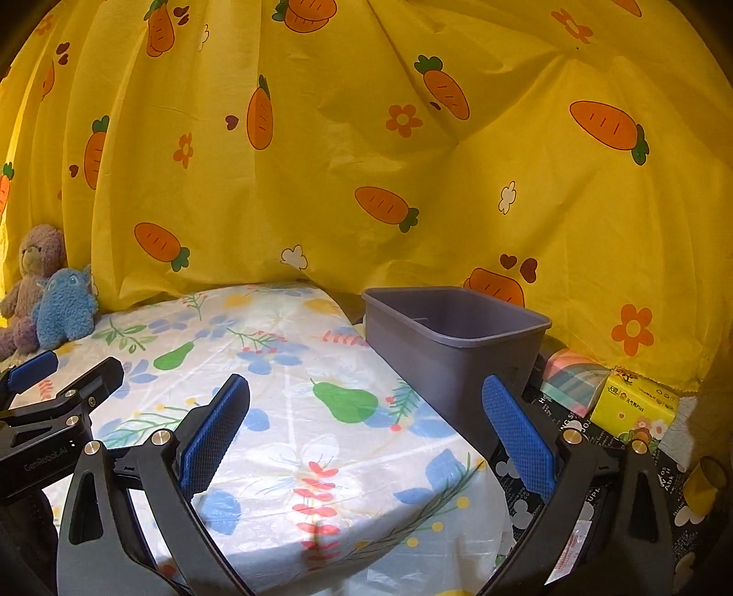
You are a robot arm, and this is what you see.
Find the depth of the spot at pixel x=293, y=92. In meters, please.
0.51 m
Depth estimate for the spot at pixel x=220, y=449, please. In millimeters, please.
78 mm
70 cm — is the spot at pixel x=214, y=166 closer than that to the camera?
Yes
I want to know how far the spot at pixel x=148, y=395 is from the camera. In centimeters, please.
28 cm
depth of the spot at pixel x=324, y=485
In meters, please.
0.20 m
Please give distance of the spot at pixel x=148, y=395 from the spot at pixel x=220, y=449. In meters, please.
0.32 m
